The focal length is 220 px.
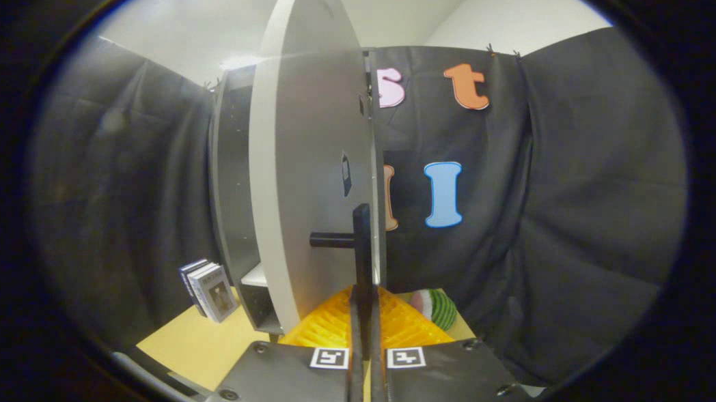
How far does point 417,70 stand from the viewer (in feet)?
2.279

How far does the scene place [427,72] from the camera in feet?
2.263

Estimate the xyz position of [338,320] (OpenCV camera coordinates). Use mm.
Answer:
(-10, 69, 97)

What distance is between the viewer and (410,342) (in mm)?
75

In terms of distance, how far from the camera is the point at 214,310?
38.9 centimetres

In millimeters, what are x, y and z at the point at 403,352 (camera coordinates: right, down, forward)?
(15, 62, 61)

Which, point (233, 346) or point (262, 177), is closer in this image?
point (262, 177)

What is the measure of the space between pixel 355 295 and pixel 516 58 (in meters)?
1.097

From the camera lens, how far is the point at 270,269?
0.099 metres

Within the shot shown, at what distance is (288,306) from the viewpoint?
100mm

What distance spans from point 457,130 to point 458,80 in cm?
24.3

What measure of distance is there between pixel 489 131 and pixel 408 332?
83.6 cm

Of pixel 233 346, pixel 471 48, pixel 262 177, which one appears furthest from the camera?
pixel 471 48

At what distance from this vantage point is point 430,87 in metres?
0.698

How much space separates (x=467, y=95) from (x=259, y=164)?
0.852 metres

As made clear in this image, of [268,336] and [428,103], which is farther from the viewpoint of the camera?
[428,103]

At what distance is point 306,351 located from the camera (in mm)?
62
